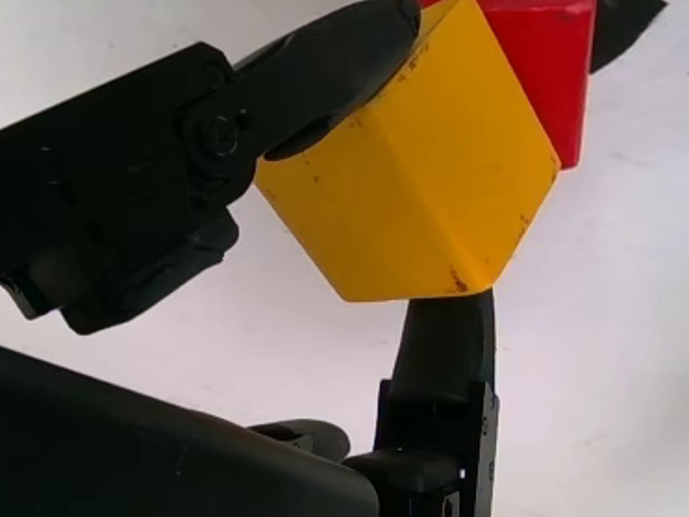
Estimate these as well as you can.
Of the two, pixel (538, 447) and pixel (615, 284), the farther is pixel (538, 447).
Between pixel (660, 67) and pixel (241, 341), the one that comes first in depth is pixel (660, 67).
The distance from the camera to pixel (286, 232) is thirty-two centimetres.
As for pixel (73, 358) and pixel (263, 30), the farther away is pixel (73, 358).
